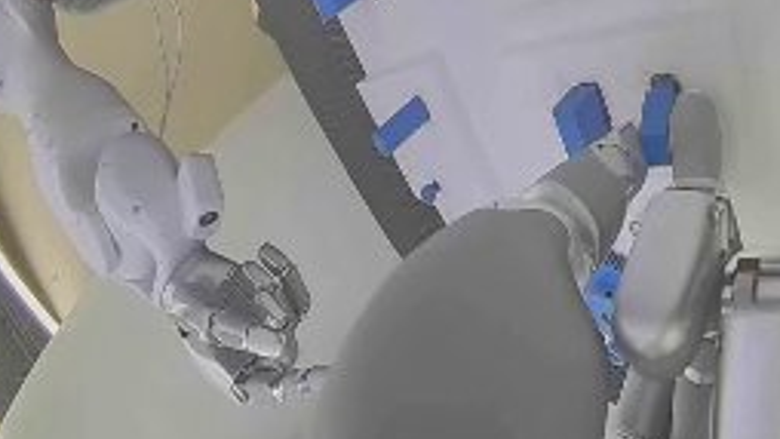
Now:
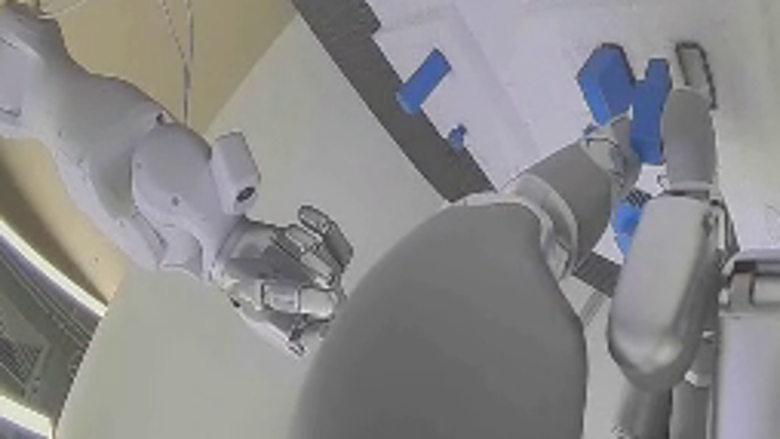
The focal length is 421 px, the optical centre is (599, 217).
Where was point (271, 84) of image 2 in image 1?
[250, 135]
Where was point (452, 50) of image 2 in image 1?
[432, 97]
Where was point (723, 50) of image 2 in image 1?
[695, 81]
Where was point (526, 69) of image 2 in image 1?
[503, 116]
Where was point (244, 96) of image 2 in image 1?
[221, 141]
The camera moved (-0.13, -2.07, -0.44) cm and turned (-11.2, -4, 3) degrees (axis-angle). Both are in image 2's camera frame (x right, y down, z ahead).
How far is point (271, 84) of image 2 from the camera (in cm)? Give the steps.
Same point in image 1: (250, 135)
Lens distortion: too large to triangulate
Estimated depth ≈ 106.2 cm
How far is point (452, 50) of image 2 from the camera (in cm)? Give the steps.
Same point in image 1: (432, 97)
Lens distortion: too large to triangulate
Estimated depth ≈ 23.8 cm
